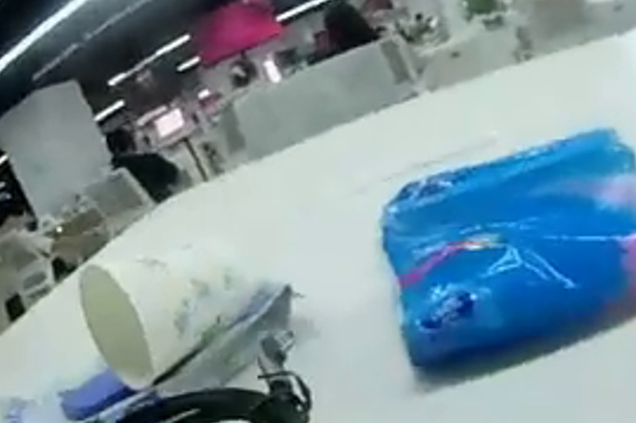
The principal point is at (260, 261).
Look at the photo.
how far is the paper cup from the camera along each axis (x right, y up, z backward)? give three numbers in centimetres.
-7.4, -1.8, -23.2

